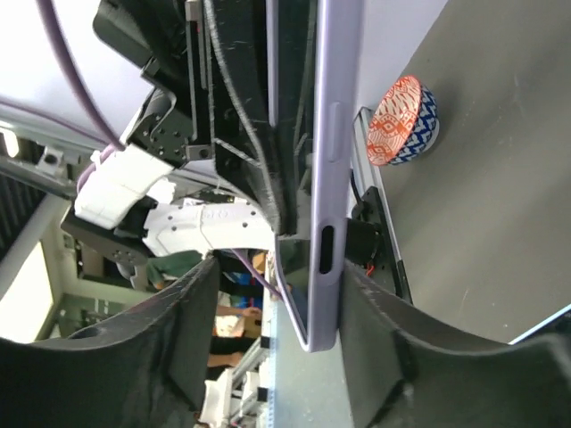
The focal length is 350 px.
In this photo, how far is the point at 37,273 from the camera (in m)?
3.82

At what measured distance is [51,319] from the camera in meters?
3.98

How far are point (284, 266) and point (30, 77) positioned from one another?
746 millimetres

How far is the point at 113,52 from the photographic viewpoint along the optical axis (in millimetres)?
608

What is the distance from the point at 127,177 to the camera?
37.4cm

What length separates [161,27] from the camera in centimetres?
23.9

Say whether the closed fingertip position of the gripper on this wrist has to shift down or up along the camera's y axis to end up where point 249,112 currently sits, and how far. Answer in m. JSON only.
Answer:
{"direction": "up", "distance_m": 0.071}

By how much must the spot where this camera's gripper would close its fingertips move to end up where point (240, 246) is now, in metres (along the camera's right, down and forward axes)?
(-0.057, 0.020, 0.325)

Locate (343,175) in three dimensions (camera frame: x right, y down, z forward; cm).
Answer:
(1.9, -1.3, 11.2)

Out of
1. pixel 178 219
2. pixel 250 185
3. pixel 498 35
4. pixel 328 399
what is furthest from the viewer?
pixel 328 399

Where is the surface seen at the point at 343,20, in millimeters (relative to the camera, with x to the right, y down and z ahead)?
(16, -54, 95)

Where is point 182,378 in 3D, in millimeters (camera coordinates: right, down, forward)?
(-28, 44, 95)

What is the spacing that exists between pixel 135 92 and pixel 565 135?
66.8 centimetres

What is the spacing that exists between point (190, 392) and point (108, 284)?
4529 mm

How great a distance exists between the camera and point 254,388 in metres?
0.85

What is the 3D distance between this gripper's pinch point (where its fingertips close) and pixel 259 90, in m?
0.09

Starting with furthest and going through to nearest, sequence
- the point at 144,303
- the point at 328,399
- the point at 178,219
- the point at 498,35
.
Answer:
the point at 328,399
the point at 178,219
the point at 498,35
the point at 144,303

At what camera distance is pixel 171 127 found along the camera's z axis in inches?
11.69

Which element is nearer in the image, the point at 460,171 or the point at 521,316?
the point at 521,316

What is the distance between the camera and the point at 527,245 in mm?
288

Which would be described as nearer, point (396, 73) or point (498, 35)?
point (498, 35)

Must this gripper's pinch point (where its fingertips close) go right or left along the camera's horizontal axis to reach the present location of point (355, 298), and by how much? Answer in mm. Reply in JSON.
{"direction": "right", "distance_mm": 25}

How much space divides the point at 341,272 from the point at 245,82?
0.347 feet

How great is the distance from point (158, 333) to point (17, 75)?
80.2 cm

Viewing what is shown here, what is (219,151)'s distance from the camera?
208 millimetres

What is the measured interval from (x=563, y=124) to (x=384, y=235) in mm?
243

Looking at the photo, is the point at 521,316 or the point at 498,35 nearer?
the point at 521,316
